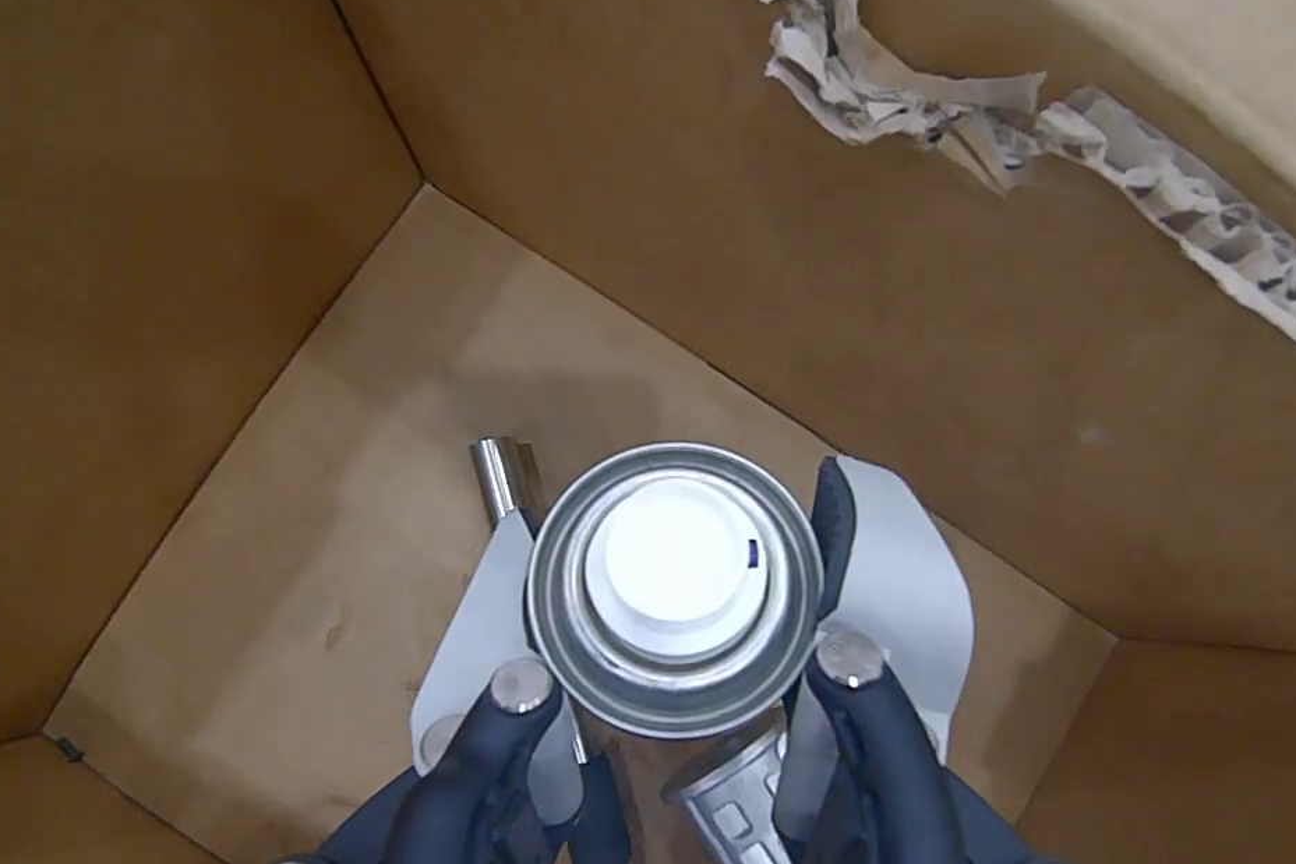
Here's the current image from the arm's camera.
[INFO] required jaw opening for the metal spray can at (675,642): 4.4 cm
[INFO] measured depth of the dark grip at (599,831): 19.5 cm
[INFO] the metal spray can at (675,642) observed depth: 10.2 cm
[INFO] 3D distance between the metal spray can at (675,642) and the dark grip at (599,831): 12.1 cm
